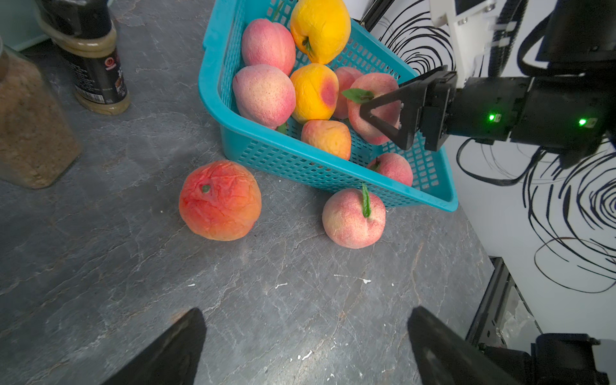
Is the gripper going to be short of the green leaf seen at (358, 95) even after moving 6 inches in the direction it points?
Yes.
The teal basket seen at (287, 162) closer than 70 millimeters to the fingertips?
No.
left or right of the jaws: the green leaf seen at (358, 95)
To reach the green leaf seen at (358, 95), the hand has to go right.
